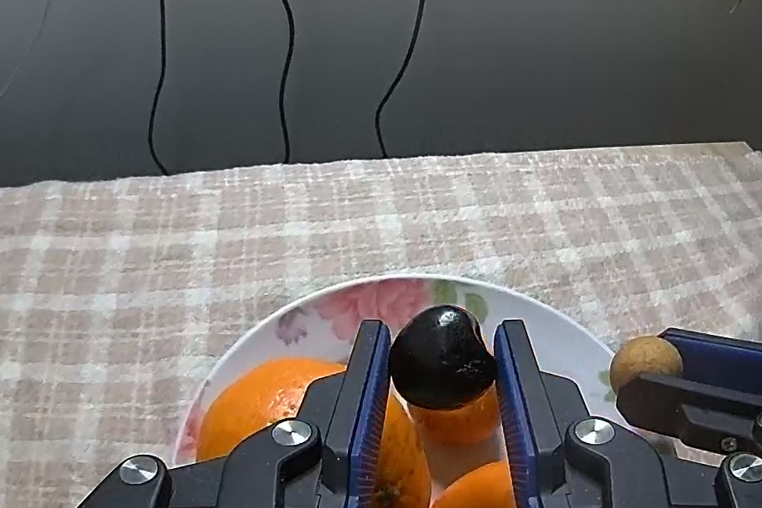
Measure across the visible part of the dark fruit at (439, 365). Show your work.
Physical size ≈ 2.4 cm
Edge pixels: (417, 315), (459, 408)
Apparent size = sqrt((459 - 417)^2 + (408 - 315)^2) = 102 px
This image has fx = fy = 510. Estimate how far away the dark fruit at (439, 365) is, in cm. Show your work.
Distance from the camera = focal length * physical size / apparent size = 510 * 2.4 / 102 = 12.0 cm
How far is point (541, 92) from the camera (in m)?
0.469
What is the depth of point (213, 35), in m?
0.349
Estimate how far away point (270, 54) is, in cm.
37.4
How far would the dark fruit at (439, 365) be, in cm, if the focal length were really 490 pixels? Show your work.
Distance from the camera = focal length * physical size / apparent size = 490 * 2.4 / 102 = 11.5 cm
